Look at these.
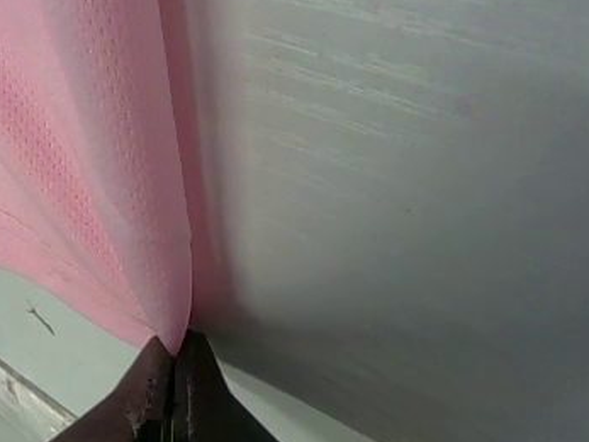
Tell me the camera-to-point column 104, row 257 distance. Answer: The camera is 13.9 cm from point column 104, row 257.
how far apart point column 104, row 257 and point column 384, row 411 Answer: I get 6.5 cm.
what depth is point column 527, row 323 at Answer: About 9.4 cm.
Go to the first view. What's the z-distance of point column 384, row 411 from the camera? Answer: Roughly 12.9 cm from the viewpoint.
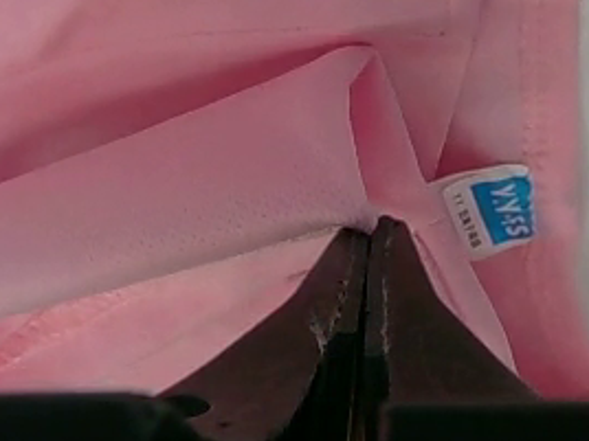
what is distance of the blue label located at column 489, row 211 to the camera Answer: Its depth is about 20.3 cm.
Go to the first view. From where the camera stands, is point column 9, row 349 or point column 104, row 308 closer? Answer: Closer: point column 104, row 308
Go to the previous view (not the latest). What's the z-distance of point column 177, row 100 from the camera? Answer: Close to 10.4 cm.
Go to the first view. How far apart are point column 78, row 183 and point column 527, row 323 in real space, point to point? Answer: approx 8.5 cm
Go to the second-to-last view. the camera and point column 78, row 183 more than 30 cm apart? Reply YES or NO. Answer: NO
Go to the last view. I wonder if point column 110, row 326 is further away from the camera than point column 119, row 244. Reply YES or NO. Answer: YES
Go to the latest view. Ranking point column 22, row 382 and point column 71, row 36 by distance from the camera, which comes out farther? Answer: The farther one is point column 22, row 382.
